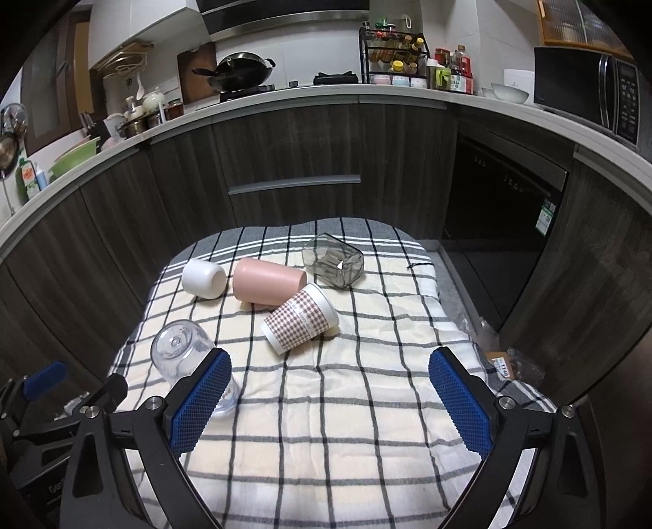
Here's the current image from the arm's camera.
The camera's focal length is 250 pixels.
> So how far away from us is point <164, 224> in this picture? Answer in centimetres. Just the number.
105.2
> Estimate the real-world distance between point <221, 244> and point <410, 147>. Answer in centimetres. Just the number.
81.2
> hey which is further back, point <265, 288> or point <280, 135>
point <280, 135>
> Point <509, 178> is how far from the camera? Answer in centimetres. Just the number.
54.0
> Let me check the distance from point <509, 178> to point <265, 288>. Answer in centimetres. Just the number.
70.3
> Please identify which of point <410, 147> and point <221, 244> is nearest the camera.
point <221, 244>
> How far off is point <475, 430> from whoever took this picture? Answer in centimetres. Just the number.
6.3
